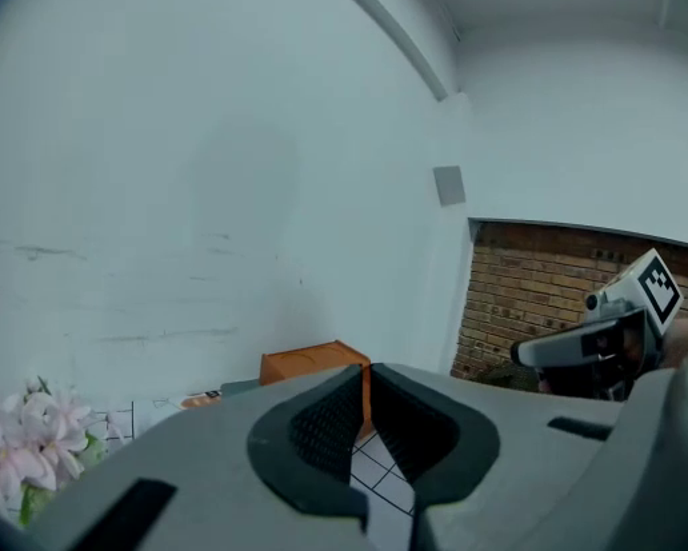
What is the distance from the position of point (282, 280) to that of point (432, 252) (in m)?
0.882

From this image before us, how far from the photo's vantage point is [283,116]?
40.9 centimetres

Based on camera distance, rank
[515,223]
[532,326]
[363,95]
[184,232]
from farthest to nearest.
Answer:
[515,223]
[532,326]
[363,95]
[184,232]

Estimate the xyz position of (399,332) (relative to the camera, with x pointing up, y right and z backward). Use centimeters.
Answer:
(-28.1, 26.5, -93.4)

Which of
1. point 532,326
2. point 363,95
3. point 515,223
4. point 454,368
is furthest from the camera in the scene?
point 454,368

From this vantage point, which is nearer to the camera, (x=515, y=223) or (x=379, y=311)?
(x=379, y=311)

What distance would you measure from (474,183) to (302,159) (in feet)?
3.244

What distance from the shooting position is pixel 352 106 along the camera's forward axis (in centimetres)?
53.5

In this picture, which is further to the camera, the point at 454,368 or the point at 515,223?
the point at 454,368

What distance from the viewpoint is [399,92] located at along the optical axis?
669mm

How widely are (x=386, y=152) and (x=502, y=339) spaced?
3.919 feet

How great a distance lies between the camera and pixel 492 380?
0.871m

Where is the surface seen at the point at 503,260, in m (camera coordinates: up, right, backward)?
(0.081, 0.940, -0.983)

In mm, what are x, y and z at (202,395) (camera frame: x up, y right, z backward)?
(-272, -325, -374)

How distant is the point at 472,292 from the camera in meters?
1.117

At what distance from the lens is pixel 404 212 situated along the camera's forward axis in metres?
0.819

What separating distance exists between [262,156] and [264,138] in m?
0.047

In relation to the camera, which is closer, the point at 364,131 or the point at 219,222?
the point at 219,222

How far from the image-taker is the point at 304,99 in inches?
16.93

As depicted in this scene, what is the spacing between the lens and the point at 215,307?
400mm

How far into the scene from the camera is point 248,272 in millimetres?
440

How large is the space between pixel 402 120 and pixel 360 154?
353 millimetres

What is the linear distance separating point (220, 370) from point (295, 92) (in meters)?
0.712
